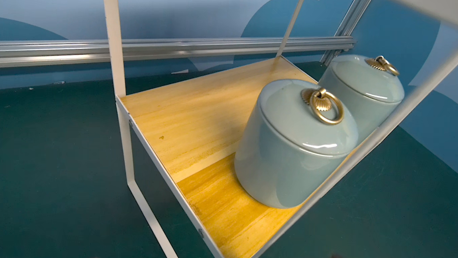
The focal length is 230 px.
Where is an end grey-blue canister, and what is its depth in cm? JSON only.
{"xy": [300, 135], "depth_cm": 14.3}
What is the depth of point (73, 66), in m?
0.446
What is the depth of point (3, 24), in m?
0.381
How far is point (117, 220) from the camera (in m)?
0.312
